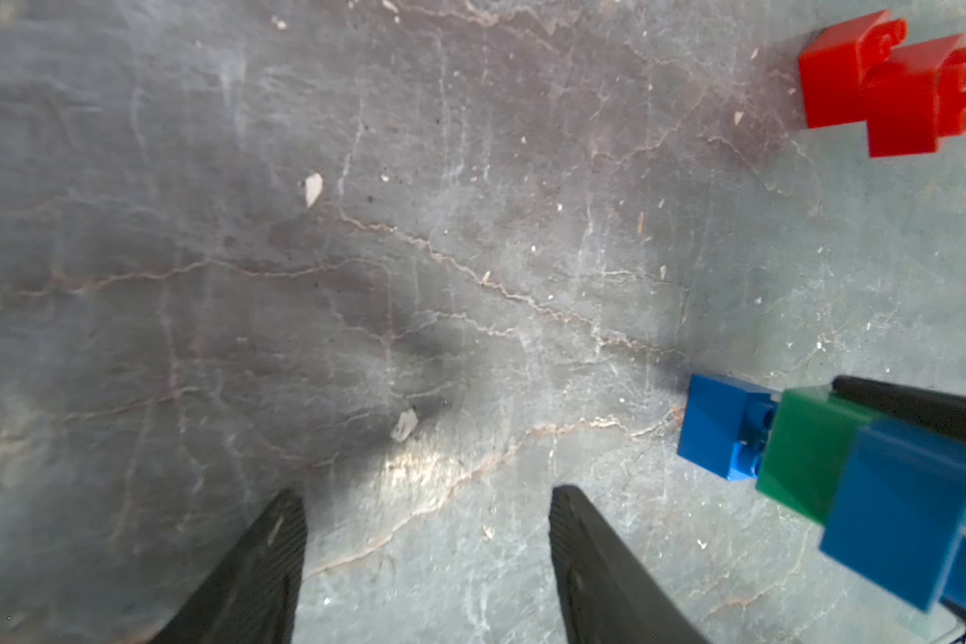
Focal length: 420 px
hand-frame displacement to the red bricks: right by 0.181 meters, then up by 0.079 meters, then forward by 0.113 meters
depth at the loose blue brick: 0.157 meters
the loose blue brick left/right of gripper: right
